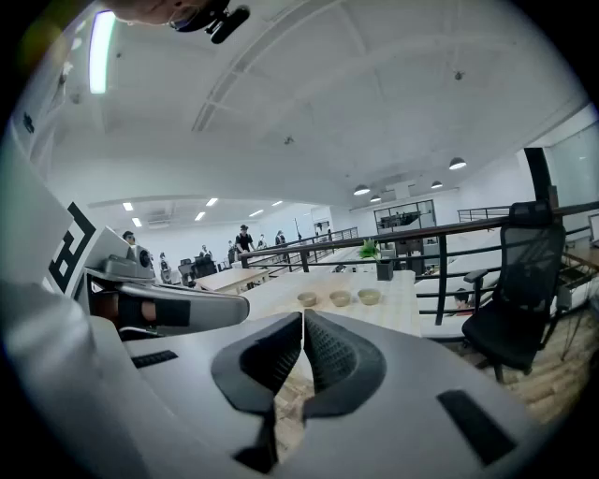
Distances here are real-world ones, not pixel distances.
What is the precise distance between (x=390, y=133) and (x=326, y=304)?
4.313 m

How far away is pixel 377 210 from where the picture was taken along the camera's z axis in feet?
21.037

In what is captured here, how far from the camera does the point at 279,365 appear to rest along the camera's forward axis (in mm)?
74

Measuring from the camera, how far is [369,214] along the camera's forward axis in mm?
6658

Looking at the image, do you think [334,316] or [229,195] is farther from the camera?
[229,195]

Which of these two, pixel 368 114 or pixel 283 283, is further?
pixel 368 114

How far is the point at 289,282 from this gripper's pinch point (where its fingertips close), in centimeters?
115.2

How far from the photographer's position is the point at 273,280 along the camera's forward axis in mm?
1351

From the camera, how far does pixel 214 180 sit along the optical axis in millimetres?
2172

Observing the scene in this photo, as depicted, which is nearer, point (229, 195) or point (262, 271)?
point (262, 271)

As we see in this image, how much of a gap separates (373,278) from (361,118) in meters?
3.438

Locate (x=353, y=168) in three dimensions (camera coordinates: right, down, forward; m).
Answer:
(1.651, -2.424, 4.360)

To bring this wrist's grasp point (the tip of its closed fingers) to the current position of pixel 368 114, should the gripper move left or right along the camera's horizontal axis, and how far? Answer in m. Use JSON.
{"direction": "right", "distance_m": 1.400}

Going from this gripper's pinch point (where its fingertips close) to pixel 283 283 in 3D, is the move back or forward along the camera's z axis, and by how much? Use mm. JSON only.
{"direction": "forward", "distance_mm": 1089}

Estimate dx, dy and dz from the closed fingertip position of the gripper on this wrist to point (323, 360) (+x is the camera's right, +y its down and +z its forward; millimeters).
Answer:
(19, 26, -31)

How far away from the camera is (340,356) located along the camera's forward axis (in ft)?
0.209

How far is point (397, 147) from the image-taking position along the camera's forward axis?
10.815 feet

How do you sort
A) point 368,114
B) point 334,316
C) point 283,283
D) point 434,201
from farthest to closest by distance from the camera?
point 434,201 → point 368,114 → point 283,283 → point 334,316

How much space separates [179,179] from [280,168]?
217.1 centimetres

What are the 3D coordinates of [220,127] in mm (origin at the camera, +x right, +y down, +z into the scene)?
(-1575, -2114, 2003)

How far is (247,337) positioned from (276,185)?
11.645 ft

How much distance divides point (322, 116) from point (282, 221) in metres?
4.351

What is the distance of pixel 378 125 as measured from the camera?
2.620m

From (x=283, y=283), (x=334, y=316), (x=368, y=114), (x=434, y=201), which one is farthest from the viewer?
(x=434, y=201)

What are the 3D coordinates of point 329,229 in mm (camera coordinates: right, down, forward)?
(1051, -442, 5784)

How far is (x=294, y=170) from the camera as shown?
3.513m

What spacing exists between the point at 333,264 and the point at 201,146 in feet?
9.387
